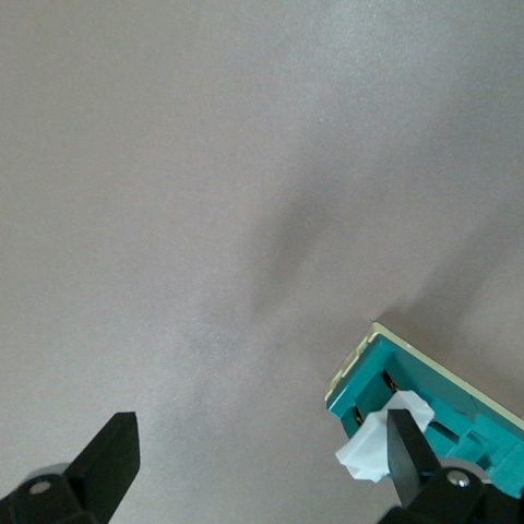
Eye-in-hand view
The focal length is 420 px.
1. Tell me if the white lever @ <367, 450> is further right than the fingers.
Yes
